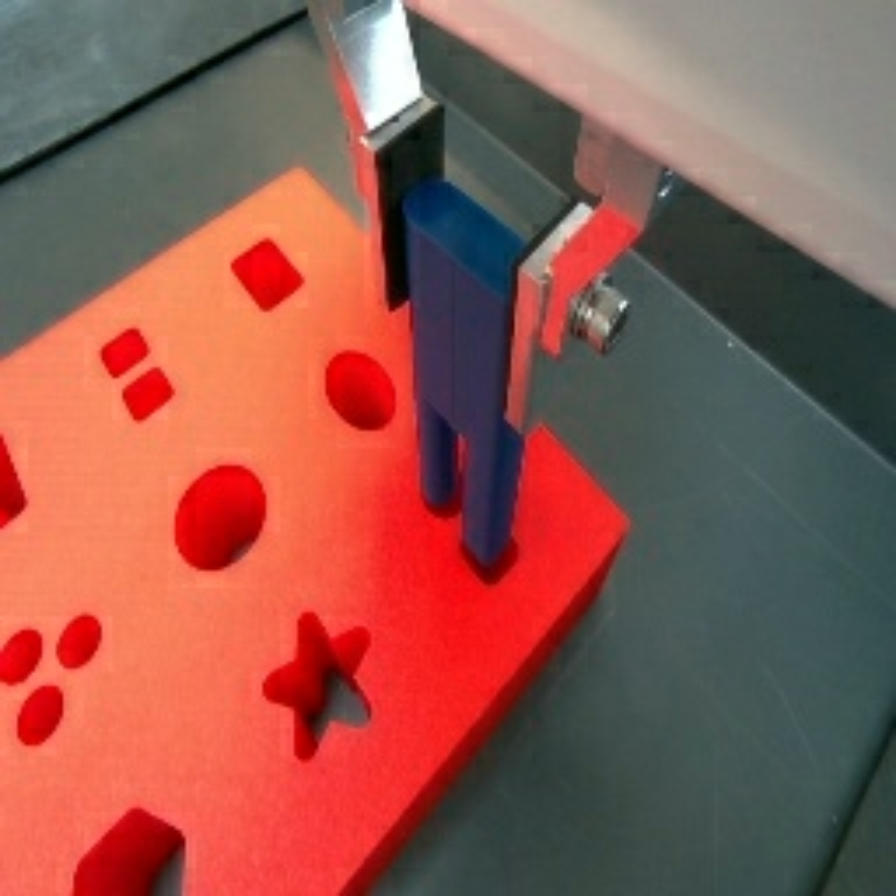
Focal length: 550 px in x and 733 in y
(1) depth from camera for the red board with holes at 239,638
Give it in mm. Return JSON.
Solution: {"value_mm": 194}
